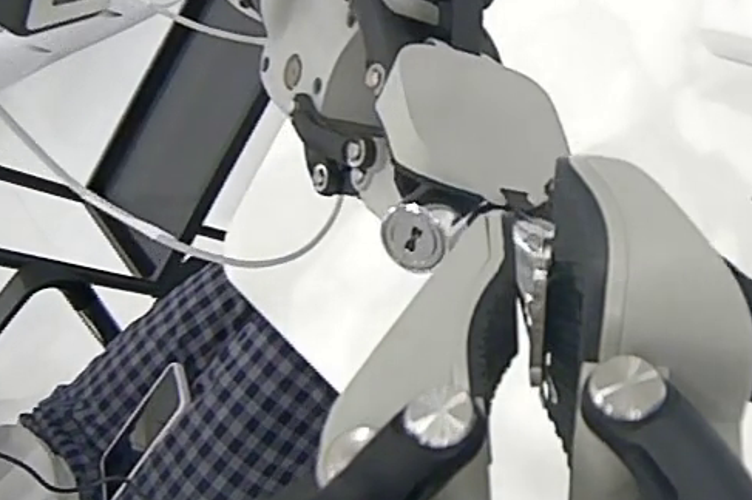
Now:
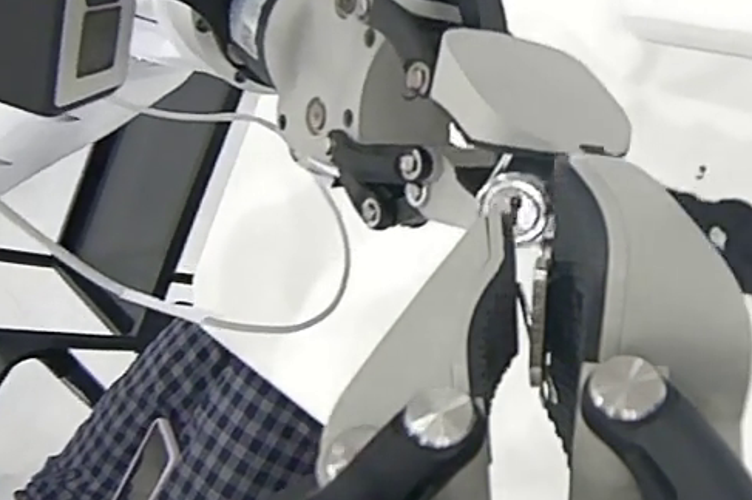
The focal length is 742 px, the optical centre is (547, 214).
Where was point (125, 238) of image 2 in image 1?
[161, 181]
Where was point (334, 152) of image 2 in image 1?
moved
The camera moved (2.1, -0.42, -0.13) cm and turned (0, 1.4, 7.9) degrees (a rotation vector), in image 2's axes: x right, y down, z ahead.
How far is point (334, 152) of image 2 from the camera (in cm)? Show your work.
Match in image 1: it moved, so can't triangulate
Depth by eye ≈ 22.8 cm
